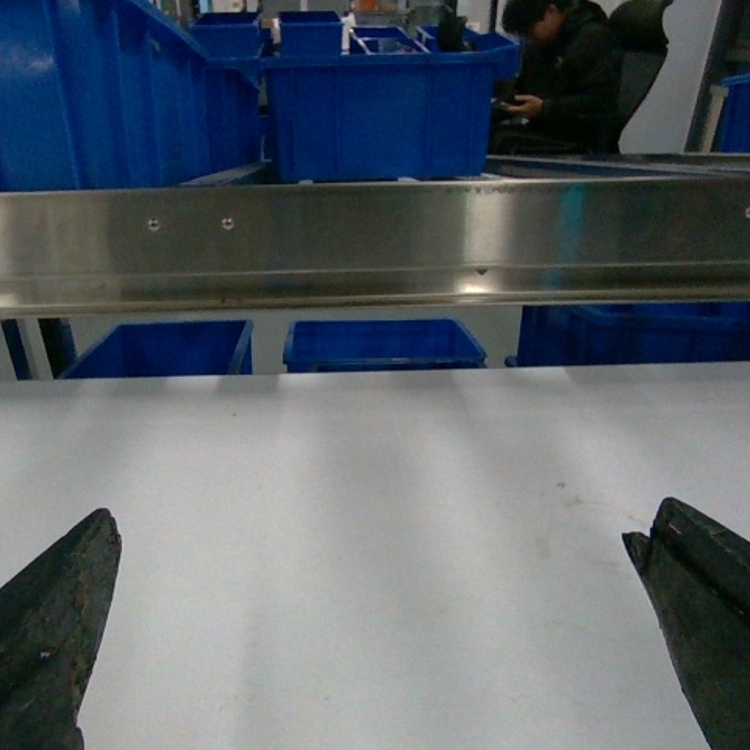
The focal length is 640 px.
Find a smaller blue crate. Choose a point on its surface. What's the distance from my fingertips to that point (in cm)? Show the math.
Where the fingertips would meet: at (386, 535), depth ≈ 10.0 cm
Smaller blue crate: at (196, 347), depth ≈ 150.9 cm
Forward = object depth - fingertip depth = 150.9 - 10.0 = 140.9 cm
Right of the fingertips ≈ -33.0 cm
Down from the fingertips ≈ -12.8 cm
Total distance = sqrt(forward^2 + right^2 + down^2) = sqrt(140.9^2 + (-33.0)^2 + (-12.8)^2) = 145.3 cm
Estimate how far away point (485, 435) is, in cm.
50.6
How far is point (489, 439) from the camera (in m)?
0.501
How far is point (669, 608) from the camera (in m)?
0.091
